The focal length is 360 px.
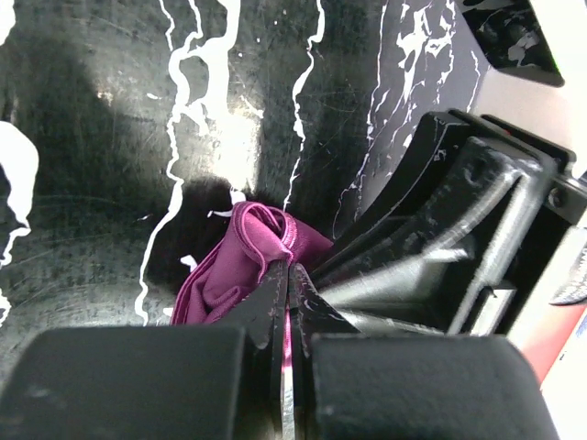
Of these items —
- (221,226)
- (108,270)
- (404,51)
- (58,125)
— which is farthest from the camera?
(404,51)

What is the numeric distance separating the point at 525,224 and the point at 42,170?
14.3cm

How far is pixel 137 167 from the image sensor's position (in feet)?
0.360

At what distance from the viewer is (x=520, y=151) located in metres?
0.114

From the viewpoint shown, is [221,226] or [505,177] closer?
[505,177]

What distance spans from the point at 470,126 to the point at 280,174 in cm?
7.7

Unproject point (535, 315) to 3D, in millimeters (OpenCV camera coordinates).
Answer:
(89, 34, 131)

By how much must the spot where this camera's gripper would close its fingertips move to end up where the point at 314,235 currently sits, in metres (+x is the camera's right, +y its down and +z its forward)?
(0.011, -0.014, 0.014)

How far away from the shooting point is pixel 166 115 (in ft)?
0.357

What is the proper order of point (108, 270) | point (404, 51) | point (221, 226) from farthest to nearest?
point (404, 51) > point (221, 226) > point (108, 270)

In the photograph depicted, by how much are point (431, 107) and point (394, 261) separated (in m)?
0.106

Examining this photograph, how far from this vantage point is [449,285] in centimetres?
13.4

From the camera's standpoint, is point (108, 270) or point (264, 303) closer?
point (264, 303)

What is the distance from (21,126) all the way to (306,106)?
92 millimetres

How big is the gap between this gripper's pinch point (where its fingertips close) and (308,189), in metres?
0.037

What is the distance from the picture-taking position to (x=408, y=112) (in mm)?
182

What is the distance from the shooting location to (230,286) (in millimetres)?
137

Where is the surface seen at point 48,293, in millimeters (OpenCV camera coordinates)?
(-76, 22, 109)

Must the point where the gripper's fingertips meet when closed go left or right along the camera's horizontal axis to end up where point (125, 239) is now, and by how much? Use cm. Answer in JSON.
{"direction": "left", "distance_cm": 5.4}

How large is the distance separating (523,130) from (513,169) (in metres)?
0.043

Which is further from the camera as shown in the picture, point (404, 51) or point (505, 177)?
point (404, 51)

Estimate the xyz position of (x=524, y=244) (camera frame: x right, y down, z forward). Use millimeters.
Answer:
(78, 7, 120)

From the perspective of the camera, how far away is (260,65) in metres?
0.121

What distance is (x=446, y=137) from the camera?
13.7cm

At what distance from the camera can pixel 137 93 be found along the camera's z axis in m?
0.101

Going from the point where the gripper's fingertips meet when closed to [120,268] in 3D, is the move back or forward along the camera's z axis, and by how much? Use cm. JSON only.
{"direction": "back", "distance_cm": 2.9}

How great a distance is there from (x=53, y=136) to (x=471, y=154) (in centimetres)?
12.5
